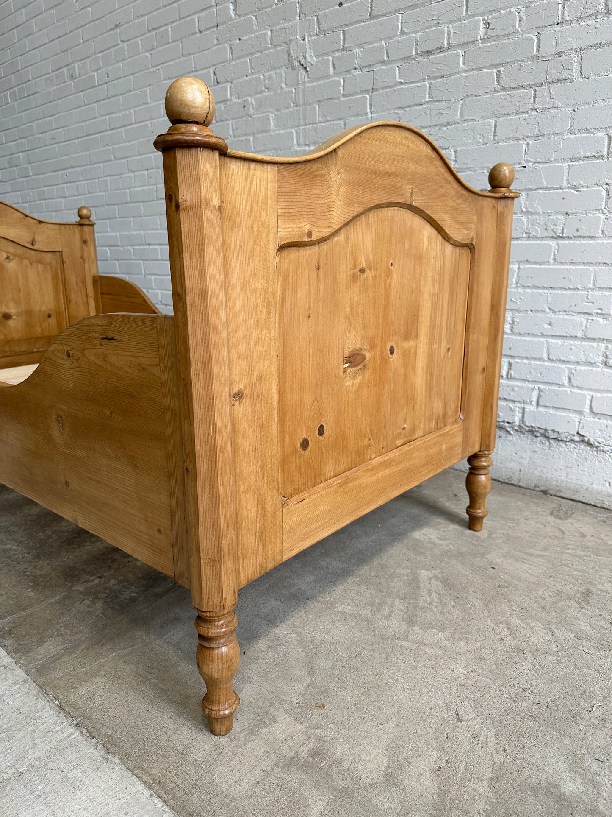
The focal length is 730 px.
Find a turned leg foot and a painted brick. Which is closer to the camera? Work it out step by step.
Turned leg foot: pixel (219, 666), depth ~ 117.4 cm
Painted brick: pixel (555, 277), depth ~ 199.3 cm
Comparison: 117.4 < 199.3
Closer: turned leg foot
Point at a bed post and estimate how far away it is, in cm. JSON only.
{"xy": [203, 386], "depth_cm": 106.5}
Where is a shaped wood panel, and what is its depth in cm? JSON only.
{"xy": [368, 343], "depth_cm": 139.4}
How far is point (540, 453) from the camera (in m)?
2.12
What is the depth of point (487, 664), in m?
1.35
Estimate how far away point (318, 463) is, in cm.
132.7
